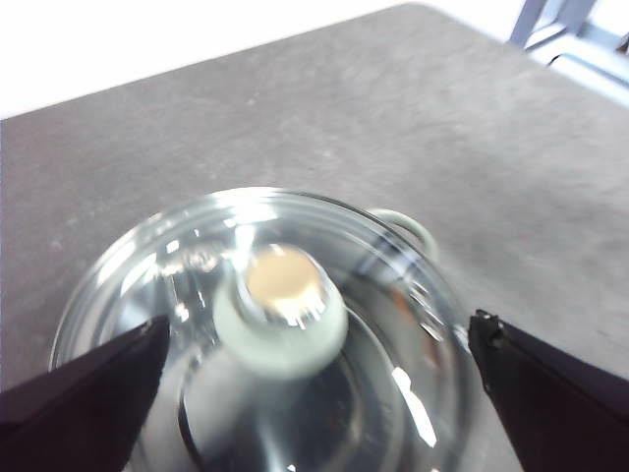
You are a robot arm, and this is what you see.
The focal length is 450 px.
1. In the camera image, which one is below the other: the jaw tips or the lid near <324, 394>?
In the camera image, the lid near <324, 394> is below the jaw tips.
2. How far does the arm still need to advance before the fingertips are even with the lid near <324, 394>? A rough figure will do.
I'd say 17 centimeters.
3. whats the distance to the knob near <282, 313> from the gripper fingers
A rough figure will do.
9 centimeters in a straight line.
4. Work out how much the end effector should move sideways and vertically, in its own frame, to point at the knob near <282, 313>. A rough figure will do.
Go 2 centimeters left and 4 centimeters down.
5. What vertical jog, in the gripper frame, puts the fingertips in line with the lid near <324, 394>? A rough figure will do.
Shift 17 centimeters down.
